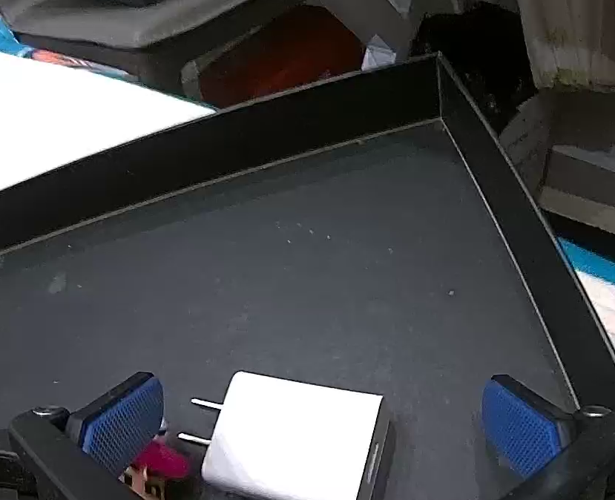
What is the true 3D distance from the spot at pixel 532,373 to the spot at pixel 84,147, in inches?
Around 9.7 inches
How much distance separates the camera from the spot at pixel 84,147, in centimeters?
Around 28.1 centimeters
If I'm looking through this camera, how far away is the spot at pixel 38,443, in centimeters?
Around 7.7 centimeters
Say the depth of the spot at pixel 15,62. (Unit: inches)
Around 15.5 inches
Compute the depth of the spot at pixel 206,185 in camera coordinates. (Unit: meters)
Around 0.233 meters
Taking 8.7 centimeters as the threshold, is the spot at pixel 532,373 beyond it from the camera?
Yes
